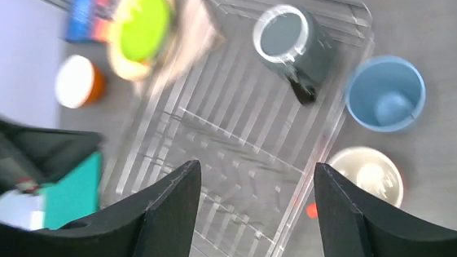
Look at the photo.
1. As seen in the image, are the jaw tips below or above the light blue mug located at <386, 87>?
The jaw tips appear below the light blue mug located at <386, 87> in the image.
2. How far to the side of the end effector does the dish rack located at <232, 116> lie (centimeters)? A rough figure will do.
5 cm left.
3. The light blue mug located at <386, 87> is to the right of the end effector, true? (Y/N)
Y.
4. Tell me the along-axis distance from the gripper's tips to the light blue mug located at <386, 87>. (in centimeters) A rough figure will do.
22 cm in the pointing direction.
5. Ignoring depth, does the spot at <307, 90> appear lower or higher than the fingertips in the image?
In the image, the spot at <307, 90> appears higher than the fingertips.
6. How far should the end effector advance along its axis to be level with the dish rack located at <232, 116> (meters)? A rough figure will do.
Around 0.28 m forward.
